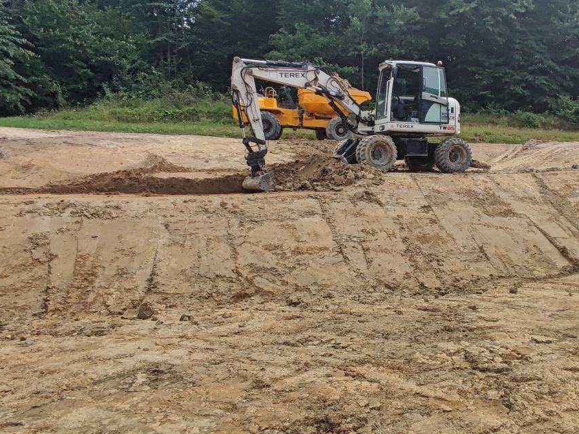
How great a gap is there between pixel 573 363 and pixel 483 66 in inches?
894

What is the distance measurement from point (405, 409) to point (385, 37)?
23.4 metres

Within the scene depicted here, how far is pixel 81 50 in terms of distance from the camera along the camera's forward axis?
2699 centimetres

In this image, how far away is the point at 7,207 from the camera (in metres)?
7.23

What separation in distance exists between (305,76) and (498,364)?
7556mm

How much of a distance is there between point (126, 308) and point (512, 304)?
169 inches

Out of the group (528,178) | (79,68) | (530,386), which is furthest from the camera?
(79,68)

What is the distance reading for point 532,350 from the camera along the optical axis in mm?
4389

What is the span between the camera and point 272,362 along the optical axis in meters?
4.48

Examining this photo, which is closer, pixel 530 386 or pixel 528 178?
pixel 530 386

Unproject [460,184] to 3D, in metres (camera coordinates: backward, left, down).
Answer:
(-8.81, -3.04, -0.56)

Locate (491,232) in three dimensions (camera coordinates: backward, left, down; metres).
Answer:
(-7.73, -3.16, 0.25)

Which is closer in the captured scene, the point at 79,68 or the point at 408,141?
the point at 408,141

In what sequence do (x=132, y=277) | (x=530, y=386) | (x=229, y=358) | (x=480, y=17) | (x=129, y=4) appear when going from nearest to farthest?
(x=530, y=386) < (x=229, y=358) < (x=132, y=277) < (x=480, y=17) < (x=129, y=4)

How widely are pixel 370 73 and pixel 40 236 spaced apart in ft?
67.7

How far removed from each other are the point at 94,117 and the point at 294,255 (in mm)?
15209

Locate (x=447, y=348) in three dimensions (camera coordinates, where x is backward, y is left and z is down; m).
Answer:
(-4.55, -1.42, 1.17)

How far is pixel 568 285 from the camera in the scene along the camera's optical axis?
21.7ft

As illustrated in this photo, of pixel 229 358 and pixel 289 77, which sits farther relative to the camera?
pixel 289 77

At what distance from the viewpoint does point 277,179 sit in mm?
10358

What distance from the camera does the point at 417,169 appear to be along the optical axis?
40.0 feet

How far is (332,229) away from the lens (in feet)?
24.3

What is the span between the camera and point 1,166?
9338 millimetres
